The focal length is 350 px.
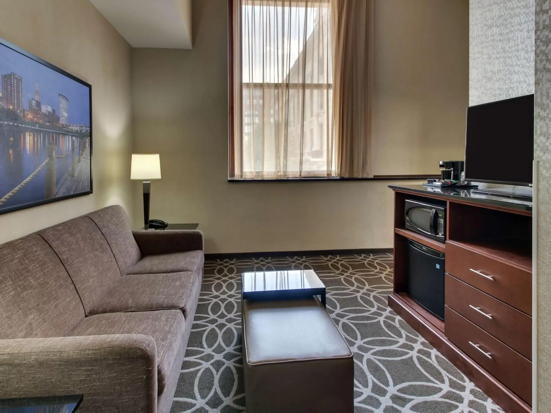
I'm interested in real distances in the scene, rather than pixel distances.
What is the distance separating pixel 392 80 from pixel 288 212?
6.80ft

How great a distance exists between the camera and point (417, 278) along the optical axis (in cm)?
257

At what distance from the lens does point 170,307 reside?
1.86 meters

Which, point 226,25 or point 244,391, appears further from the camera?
point 226,25

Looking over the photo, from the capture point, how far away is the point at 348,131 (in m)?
4.17

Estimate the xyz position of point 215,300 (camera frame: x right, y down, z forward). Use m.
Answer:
(-0.51, 0.80, 2.93)

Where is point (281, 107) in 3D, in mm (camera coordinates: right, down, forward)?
(70, -1158, 4065)

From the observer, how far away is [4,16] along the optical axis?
172cm

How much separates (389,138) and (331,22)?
5.10ft

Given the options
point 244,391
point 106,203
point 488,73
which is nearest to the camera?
point 244,391

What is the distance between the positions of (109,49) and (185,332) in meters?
2.74

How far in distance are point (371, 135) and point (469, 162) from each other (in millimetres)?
2154

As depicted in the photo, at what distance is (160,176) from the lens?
3.50m

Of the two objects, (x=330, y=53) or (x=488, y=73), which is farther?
(x=330, y=53)

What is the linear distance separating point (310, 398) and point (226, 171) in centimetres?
307

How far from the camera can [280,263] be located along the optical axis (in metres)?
3.98

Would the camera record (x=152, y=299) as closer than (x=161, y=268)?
Yes

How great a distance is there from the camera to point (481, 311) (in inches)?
71.4

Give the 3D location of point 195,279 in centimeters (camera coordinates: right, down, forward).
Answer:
(-55, 50, 239)

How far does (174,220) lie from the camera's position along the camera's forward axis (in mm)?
4098

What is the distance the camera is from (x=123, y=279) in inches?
90.0

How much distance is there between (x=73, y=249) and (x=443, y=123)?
4333 millimetres

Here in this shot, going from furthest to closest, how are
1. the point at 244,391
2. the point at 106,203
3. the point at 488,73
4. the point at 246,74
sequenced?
1. the point at 246,74
2. the point at 106,203
3. the point at 488,73
4. the point at 244,391
